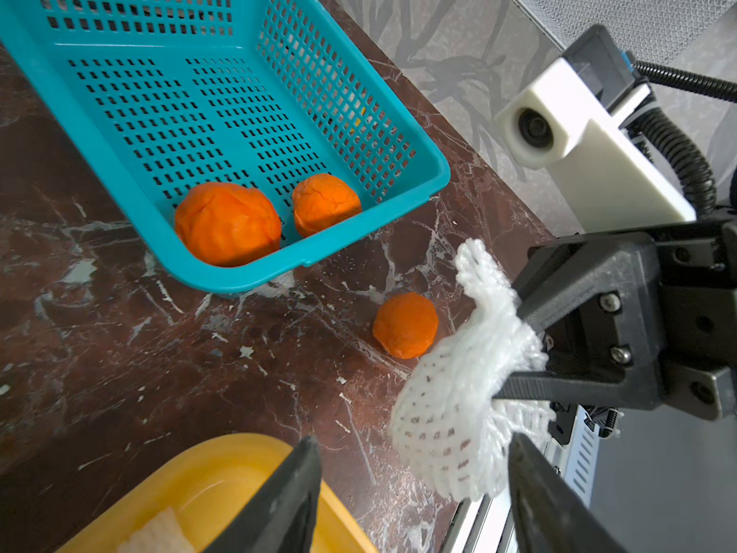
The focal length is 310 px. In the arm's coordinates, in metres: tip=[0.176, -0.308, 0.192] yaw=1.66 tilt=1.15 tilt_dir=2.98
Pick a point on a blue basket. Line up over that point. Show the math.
Blue basket: pixel (189, 93)
Going straight down, the gripper lands at: (291, 484)
Offset right in the picture ~ -0.179 m
Offset up in the picture ~ 0.328 m
Picture right, in the arm's axes = (cos(yaw), sin(yaw)) = (cos(1.66), sin(1.66)) = (-0.089, 0.996)
Picture up, in the arm's axes = (-sin(yaw), cos(yaw)) = (-0.996, -0.089)
Move = offset right * picture right + offset up * picture up = -0.179 * (-0.089, 0.996) + 0.328 * (-0.996, -0.089) = (-0.311, -0.207) m
Goal = tip + move = (0.176, -0.308) + (-0.311, -0.207) = (-0.135, -0.515) m
Distance to move = sqrt((-0.311)**2 + (-0.207)**2) = 0.374 m
Lined up to begin with (within 0.02 m)? 0.374 >= 0.02, so no
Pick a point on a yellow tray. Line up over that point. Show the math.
Yellow tray: pixel (213, 477)
Going straight down, the gripper lands at: (291, 484)
Offset right in the picture ~ -0.051 m
Offset up in the picture ~ 0.001 m
Picture right, in the arm's axes = (cos(yaw), sin(yaw)) = (cos(1.66), sin(1.66)) = (-0.089, 0.996)
Picture up, in the arm's axes = (-sin(yaw), cos(yaw)) = (-0.996, -0.089)
Move = offset right * picture right + offset up * picture up = -0.051 * (-0.089, 0.996) + 0.001 * (-0.996, -0.089) = (0.004, -0.051) m
Goal = tip + move = (0.176, -0.308) + (0.004, -0.051) = (0.180, -0.359) m
Distance to move = sqrt(0.004**2 + (-0.051)**2) = 0.051 m
Lined up to begin with (within 0.02 m)? 0.051 >= 0.02, so no
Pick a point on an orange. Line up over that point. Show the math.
Orange: pixel (407, 321)
Going straight down, the gripper lands at: (291, 484)
Offset right in the picture ~ 0.064 m
Offset up in the picture ~ 0.114 m
Picture right, in the arm's axes = (cos(yaw), sin(yaw)) = (cos(1.66), sin(1.66)) = (-0.089, 0.996)
Picture up, in the arm's axes = (-sin(yaw), cos(yaw)) = (-0.996, -0.089)
Move = offset right * picture right + offset up * picture up = 0.064 * (-0.089, 0.996) + 0.114 * (-0.996, -0.089) = (-0.119, 0.054) m
Goal = tip + move = (0.176, -0.308) + (-0.119, 0.054) = (0.057, -0.254) m
Distance to move = sqrt((-0.119)**2 + 0.054**2) = 0.131 m
Lined up to begin with (within 0.02 m)? 0.131 >= 0.02, so no
